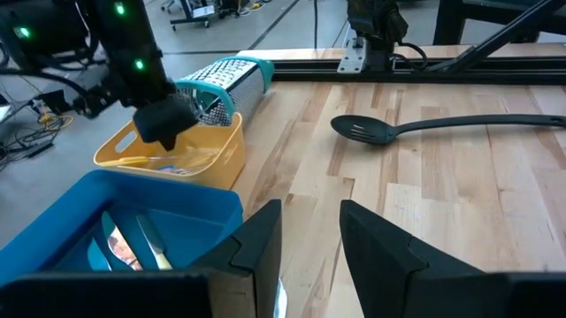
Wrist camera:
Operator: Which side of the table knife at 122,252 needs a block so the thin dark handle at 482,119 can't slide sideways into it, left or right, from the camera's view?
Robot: right
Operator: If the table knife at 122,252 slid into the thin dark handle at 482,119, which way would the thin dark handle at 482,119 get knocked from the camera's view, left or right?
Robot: right
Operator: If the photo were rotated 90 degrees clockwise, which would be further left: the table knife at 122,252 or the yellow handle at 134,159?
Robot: the table knife
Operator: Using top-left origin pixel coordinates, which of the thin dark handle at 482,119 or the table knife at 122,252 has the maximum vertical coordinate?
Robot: the table knife
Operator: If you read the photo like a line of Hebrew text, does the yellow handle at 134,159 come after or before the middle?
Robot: after
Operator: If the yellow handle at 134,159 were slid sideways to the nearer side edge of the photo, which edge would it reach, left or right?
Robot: left
